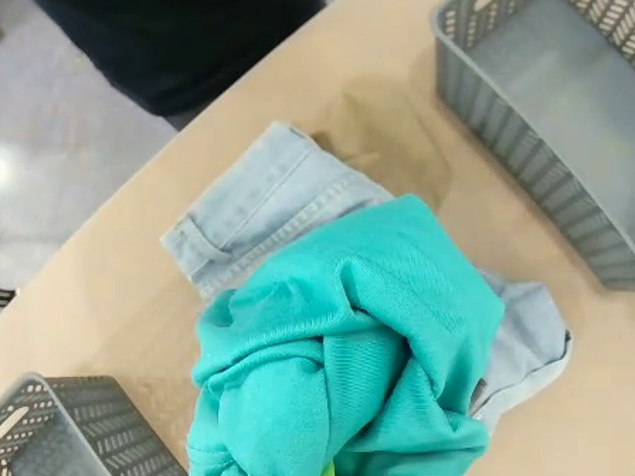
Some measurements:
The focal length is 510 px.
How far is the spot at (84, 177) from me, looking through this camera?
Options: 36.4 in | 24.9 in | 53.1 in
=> 53.1 in
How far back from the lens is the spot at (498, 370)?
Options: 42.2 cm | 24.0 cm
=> 42.2 cm
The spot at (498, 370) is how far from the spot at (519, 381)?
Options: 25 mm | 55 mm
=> 25 mm
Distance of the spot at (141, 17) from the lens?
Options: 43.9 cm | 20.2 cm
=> 43.9 cm
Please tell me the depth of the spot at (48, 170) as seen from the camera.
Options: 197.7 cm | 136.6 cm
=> 136.6 cm
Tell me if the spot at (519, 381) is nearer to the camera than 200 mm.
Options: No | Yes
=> No
